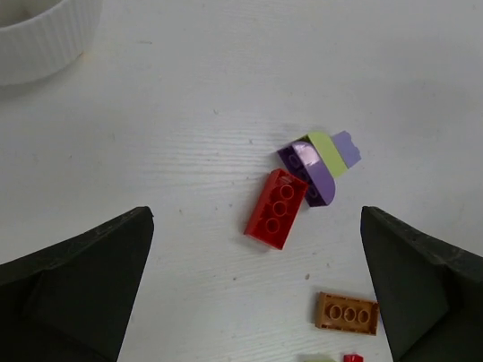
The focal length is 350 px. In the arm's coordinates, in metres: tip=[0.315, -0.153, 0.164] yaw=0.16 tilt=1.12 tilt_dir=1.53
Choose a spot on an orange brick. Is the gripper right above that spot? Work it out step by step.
Orange brick: pixel (341, 314)
Where the gripper would land: (191, 228)
Error right in the image ≈ 0.141 m
Error up in the image ≈ -0.078 m
Image right, in the arm's axes = (cos(yaw), sin(yaw)) = (cos(0.16), sin(0.16)) = (0.987, 0.159)
Image up, in the arm's axes = (-sin(yaw), cos(yaw)) = (-0.159, 0.987)
Move = error right · image right + error up · image up = 0.141 · (0.987, 0.159) + (-0.078) · (-0.159, 0.987) = (0.152, -0.055) m
Target = tip + move = (0.315, -0.153) + (0.152, -0.055) = (0.467, -0.208) m
Distance to move = √(0.152² + (-0.055)²) = 0.162 m
Lined up (within 0.02 m)? 0.162 ≥ 0.02, so no
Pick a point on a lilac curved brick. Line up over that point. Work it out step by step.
Lilac curved brick: pixel (348, 149)
Where the gripper would land: (191, 228)
Error right in the image ≈ 0.136 m
Error up in the image ≈ 0.073 m
Image right, in the arm's axes = (cos(yaw), sin(yaw)) = (cos(0.16), sin(0.16)) = (0.987, 0.159)
Image up, in the arm's axes = (-sin(yaw), cos(yaw)) = (-0.159, 0.987)
Move = error right · image right + error up · image up = 0.136 · (0.987, 0.159) + 0.073 · (-0.159, 0.987) = (0.123, 0.094) m
Target = tip + move = (0.315, -0.153) + (0.123, 0.094) = (0.438, -0.059) m
Distance to move = √(0.123² + 0.094²) = 0.155 m
Lined up before the move (within 0.02 m)? 0.155 ≥ 0.02, so no
